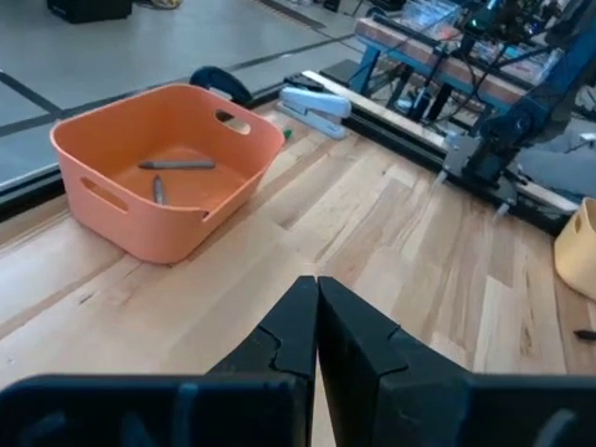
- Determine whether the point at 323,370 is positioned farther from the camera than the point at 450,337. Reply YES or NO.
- NO.
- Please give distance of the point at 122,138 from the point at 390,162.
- 417mm.
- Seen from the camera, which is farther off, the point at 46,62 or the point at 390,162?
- The point at 46,62.
